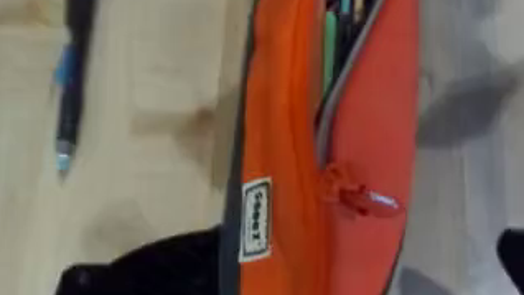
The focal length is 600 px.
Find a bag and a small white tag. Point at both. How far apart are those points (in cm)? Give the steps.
Bag: at (327, 117), depth ~ 23.4 cm
Small white tag: at (257, 188), depth ~ 25.7 cm
Difference in the image plane ~ 3.8 cm
Depth difference = 25.7 - 23.4 = 2.3 cm
Total distance = sqrt(difference in the image plane**2 + depth difference**2) = sqrt(3.8**2 + 2.3**2) = 4.4 cm
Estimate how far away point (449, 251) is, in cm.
31.2
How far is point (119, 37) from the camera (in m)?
0.344
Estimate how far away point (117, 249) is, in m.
0.308
